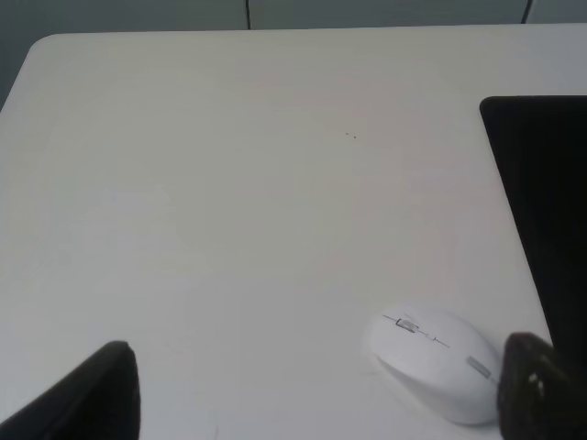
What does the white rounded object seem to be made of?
It seems to be made of smooth plastic.
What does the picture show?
It shows a mostly bare, pale table with a white mouse near the lower right, a black flat item at the right edge and two dark gripper tips in the foreground.
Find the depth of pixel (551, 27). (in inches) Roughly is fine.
26 inches.
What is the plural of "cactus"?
Cacti or cactuses
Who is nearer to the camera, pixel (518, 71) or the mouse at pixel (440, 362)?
The mouse at pixel (440, 362).
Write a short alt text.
A white computer mouse on a pale tabletop, with dark gripper tips at the bottom corners.
